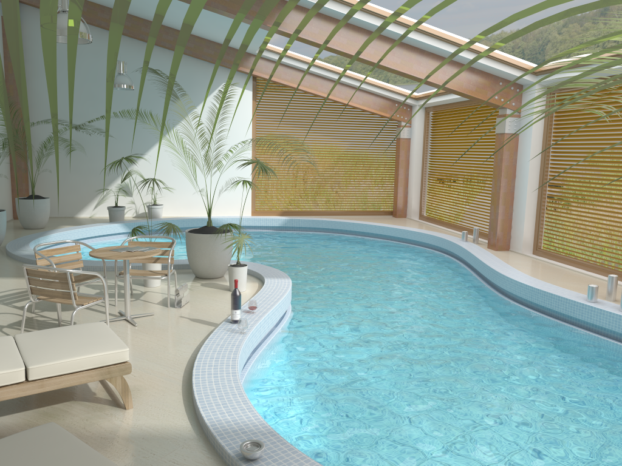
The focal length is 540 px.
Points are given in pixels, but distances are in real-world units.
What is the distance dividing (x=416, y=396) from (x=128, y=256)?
9.85 ft

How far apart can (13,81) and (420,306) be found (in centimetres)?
1071

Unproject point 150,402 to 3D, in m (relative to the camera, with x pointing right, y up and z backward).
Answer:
(-1.13, -1.20, -3.79)

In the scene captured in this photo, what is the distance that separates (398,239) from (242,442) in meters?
9.75

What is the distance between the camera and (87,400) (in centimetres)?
380

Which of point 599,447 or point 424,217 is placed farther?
point 424,217

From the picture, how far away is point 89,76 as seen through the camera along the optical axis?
1299cm

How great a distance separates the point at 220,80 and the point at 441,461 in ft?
38.9

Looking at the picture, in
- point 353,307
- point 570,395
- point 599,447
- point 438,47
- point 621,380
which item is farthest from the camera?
point 438,47

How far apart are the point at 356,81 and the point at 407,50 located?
4692 mm

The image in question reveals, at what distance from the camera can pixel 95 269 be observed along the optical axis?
7.72 meters

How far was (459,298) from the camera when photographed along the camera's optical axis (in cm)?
770

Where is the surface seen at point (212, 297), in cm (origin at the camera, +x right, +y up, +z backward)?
(-119, -78, -651)

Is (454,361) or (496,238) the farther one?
(496,238)

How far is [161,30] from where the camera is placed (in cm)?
1289

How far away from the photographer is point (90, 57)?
1294cm

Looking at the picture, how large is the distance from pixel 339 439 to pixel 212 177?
10923mm

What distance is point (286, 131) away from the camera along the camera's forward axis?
14.7m

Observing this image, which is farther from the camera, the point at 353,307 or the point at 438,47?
the point at 438,47

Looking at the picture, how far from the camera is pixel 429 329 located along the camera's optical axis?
6336 millimetres

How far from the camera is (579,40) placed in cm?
1611

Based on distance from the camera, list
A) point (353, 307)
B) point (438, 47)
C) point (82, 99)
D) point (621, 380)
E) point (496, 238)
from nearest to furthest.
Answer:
point (621, 380)
point (353, 307)
point (438, 47)
point (496, 238)
point (82, 99)

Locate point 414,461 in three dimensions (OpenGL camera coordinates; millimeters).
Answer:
(693, -1530, -3603)
